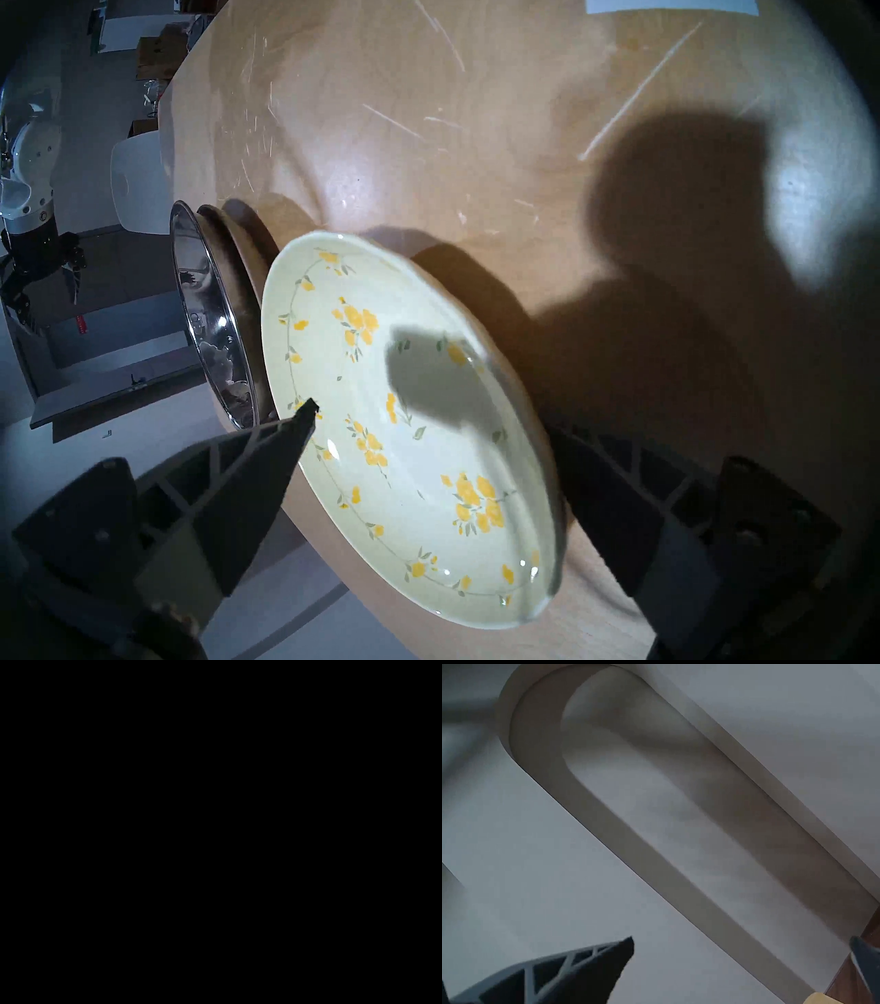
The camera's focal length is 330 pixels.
| distance from camera to the surface at (723, 992) | 1.30 metres |
| range to the surface at (845, 738) | 1.64 metres |
| the surface at (676, 818) camera range | 1.67 metres |
| distance the surface at (845, 738) to the surface at (485, 955) | 2.05 metres |
